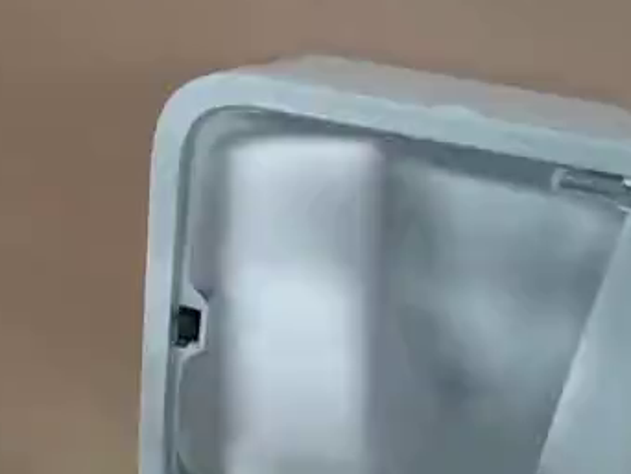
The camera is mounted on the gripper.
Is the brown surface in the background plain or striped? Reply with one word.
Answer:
Plain
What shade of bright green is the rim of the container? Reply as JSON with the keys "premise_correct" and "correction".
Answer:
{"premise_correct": false, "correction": "The rim is pale grey or whitish, not bright green."}
Determine the distance from the spot at column 82, row 122 to the bin located at column 445, row 109. In inches, please.
Answer:
I'd say 8 inches.
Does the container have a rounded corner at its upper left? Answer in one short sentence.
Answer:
Yes, its upper-left corner is rounded.
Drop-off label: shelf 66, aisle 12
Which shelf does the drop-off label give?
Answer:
Shelf 66
For the log: distance between the white mass located at column 288, row 334 and the spot at column 615, row 432? In inches, please.
Answer:
Roughly 4 inches in a straight line.
